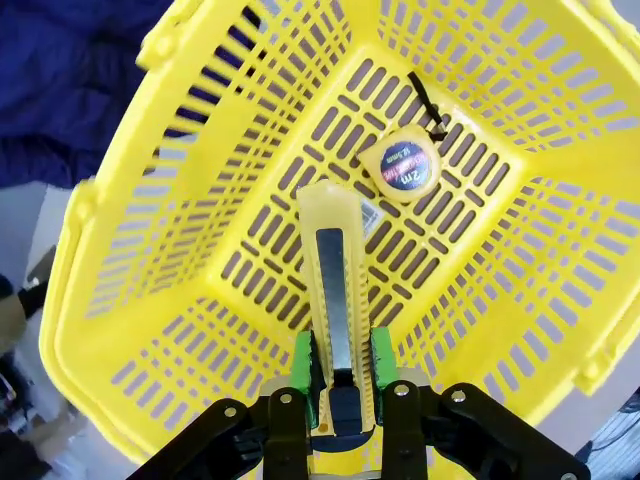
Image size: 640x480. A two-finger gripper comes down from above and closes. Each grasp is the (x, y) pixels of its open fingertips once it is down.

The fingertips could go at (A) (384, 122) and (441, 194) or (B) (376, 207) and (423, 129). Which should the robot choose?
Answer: A

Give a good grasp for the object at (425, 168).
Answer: [[390, 117], [418, 209]]

